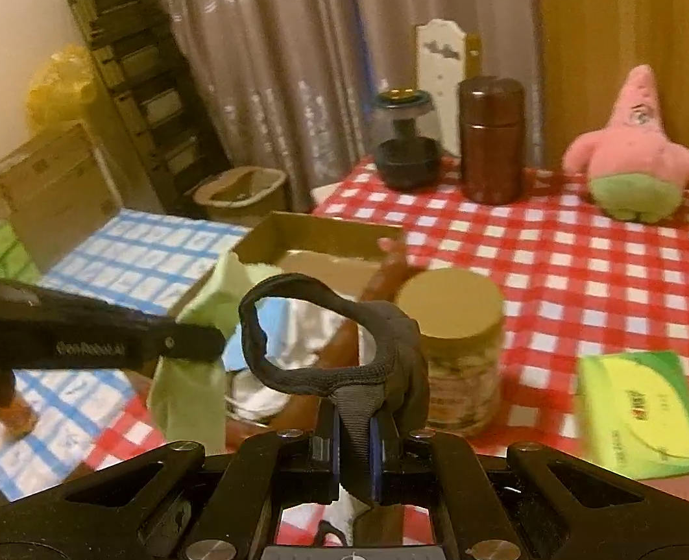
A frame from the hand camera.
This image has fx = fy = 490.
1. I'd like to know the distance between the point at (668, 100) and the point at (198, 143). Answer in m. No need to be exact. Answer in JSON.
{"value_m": 2.3}
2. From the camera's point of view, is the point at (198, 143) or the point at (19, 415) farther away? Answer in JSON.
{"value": "point at (198, 143)"}
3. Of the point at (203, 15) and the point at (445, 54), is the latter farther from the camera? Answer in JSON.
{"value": false}
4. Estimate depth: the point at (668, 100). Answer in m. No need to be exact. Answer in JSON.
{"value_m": 0.6}
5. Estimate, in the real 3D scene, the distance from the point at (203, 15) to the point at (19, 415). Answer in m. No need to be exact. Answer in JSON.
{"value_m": 1.9}
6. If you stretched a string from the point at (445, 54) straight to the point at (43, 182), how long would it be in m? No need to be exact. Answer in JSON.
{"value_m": 1.4}
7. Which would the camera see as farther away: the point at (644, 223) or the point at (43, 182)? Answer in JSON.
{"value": "point at (43, 182)"}
